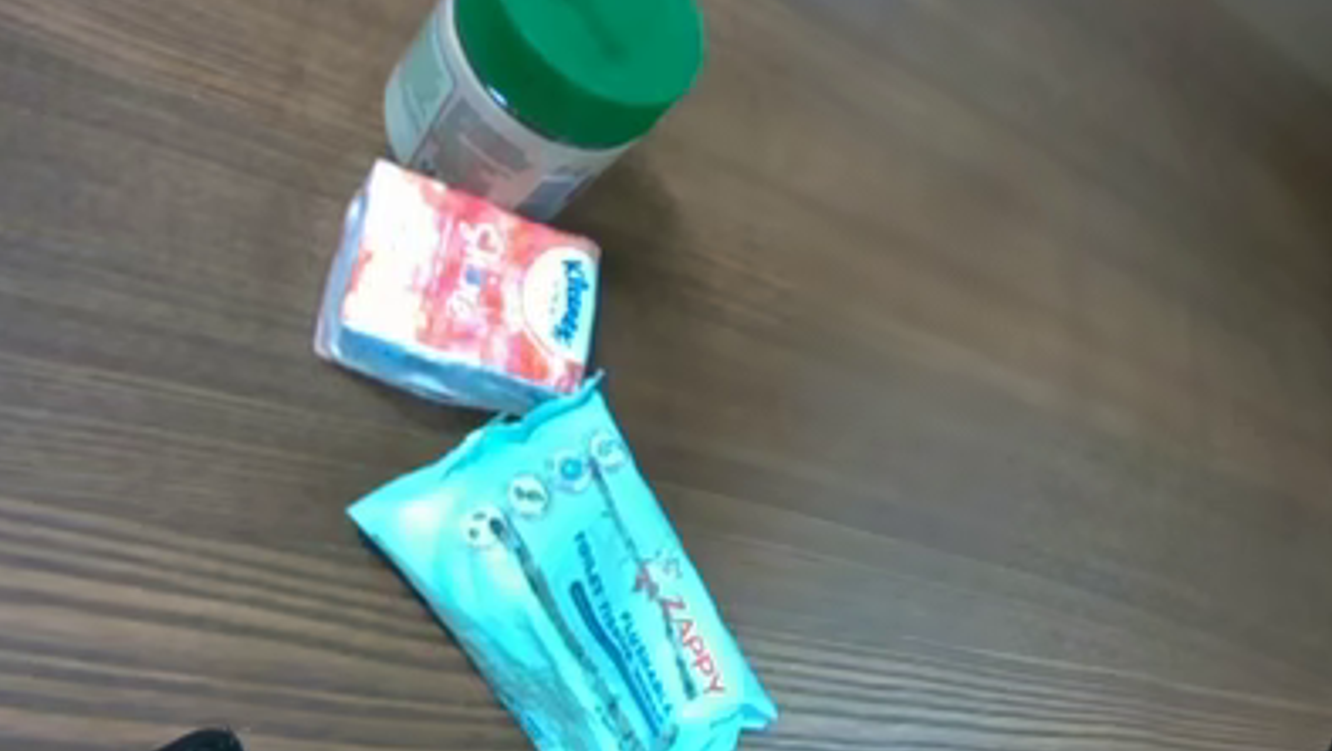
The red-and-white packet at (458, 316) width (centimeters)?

7.1 centimeters.

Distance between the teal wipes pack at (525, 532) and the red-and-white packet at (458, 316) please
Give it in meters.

0.063 meters.

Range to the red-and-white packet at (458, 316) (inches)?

11.9 inches.

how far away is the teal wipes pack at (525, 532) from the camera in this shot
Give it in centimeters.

29.2 centimeters.

